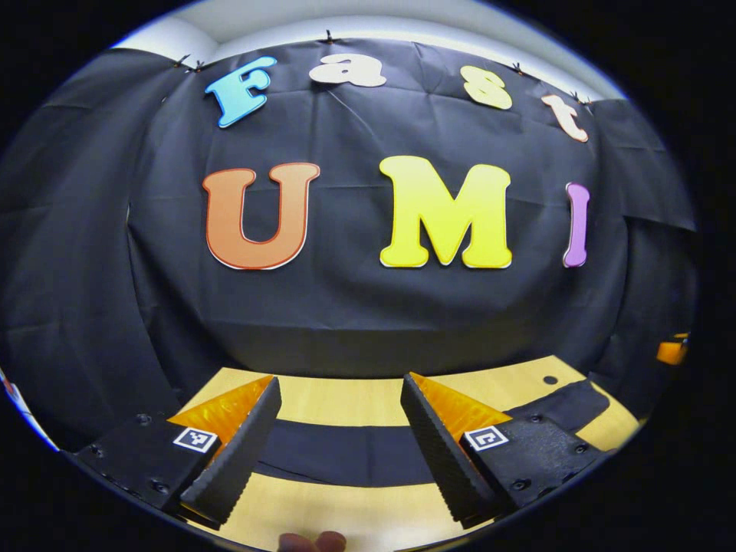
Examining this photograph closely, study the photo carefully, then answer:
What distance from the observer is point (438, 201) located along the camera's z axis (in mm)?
543

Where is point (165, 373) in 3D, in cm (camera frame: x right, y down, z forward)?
(-67.2, 37.6, 55.3)

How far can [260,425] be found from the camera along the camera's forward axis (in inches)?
3.48

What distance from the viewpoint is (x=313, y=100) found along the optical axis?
506mm

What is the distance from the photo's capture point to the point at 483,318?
0.597m

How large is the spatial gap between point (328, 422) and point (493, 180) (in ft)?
2.490

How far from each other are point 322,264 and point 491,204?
45.9cm

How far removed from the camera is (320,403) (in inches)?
19.47

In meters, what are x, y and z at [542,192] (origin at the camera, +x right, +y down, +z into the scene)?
(0.520, -0.277, 0.550)

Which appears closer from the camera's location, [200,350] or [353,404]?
[353,404]

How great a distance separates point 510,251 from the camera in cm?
57.4

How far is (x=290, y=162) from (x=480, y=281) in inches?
22.95

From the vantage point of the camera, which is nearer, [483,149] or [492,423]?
[492,423]

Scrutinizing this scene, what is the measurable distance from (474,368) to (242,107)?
44.48 inches

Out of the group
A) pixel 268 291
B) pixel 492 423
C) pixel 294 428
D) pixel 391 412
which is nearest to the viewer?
pixel 492 423

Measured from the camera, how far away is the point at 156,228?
1.637ft

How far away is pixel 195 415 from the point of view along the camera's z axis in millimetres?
72

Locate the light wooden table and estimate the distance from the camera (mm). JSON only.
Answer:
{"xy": [347, 402], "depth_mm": 504}
